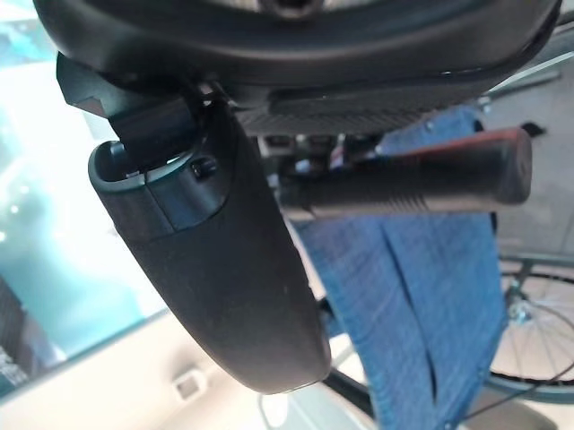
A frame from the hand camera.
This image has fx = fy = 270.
Distance of point (x=181, y=302) from the lens? No need to be exact. Reply in plain English.
From where the picture was taken, point (x=181, y=302) is about 0.07 m away.

What is the Euclidean distance between point (x=273, y=295) and point (x=251, y=361)? No need to be exact. Reply in plain English.
Between point (x=273, y=295) and point (x=251, y=361), the distance is 0.02 m.

Where along the depth axis is point (x=278, y=344), counting from the camera? No need to be exact. Reply in plain English.
Point (x=278, y=344) lies at roughly 0.07 m from the camera.

Check whether the distance from the camera to point (x=182, y=284) exceeds 0.05 m. Return a boolean.
true

What's the depth of point (x=180, y=304) in this frame? No need to be exact. Reply in plain English.
In this image, the depth of point (x=180, y=304) is roughly 0.07 m.

Point (x=168, y=279) closer than 0.035 m to the lens? Return a boolean.
false

